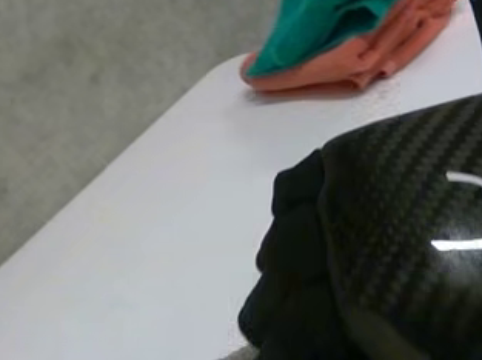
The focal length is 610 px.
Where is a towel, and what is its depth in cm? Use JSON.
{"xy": [368, 57], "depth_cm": 58.6}
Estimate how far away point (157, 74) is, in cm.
91.1
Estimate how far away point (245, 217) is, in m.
0.505
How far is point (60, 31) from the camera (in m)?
0.799
